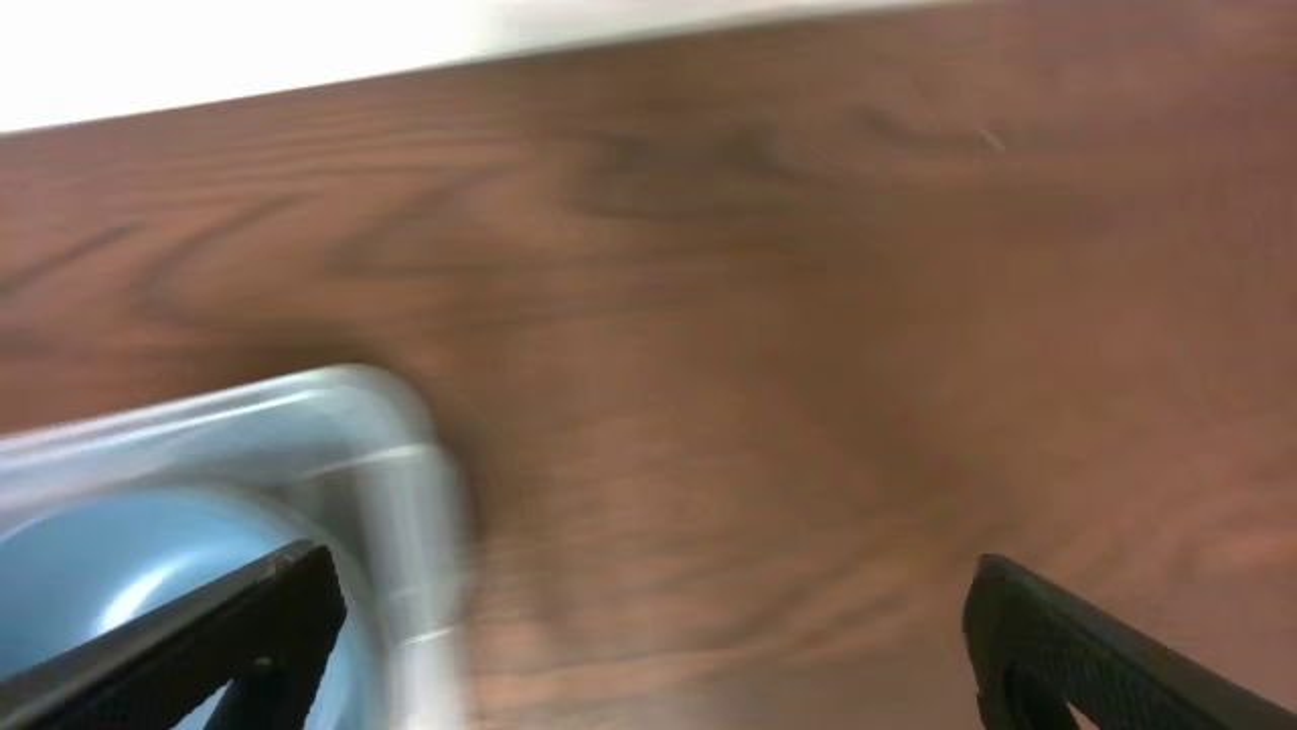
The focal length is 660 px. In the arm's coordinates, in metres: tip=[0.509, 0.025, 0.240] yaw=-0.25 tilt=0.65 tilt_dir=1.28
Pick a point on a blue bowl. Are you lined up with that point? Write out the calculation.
Blue bowl: pixel (118, 554)
Where the gripper would land if lowered straight down: (629, 536)
Error right in the picture ≈ -0.240 m
Error up in the picture ≈ -0.010 m
Picture right, in the arm's axes = (cos(yaw), sin(yaw)) = (cos(-0.25), sin(-0.25)) = (0.969, -0.247)
Picture up, in the arm's axes = (-sin(yaw), cos(yaw)) = (0.247, 0.969)
Move = error right * picture right + error up * picture up = -0.240 * (0.969, -0.247) + (-0.010) * (0.247, 0.969) = (-0.235, 0.050) m
Goal = tip + move = (0.509, 0.025) + (-0.235, 0.050) = (0.274, 0.075) m
Distance to move = sqrt((-0.235)^2 + 0.050^2) = 0.240 m
Lined up (within 0.02 m)? 0.240 >= 0.02, so no
